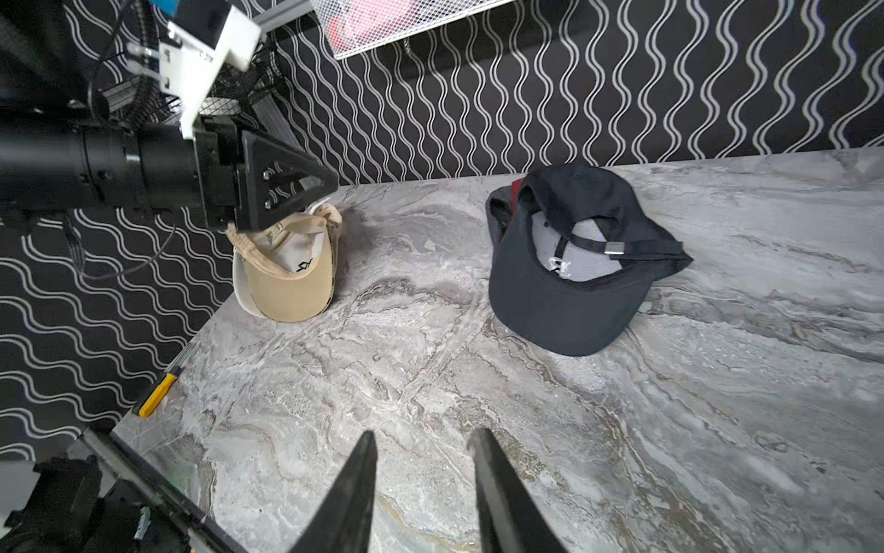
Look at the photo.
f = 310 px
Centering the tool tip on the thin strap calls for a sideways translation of 10.2 in right.
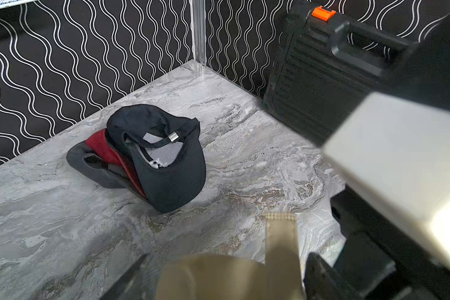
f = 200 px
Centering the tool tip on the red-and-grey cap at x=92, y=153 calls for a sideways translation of 11.1 in left.
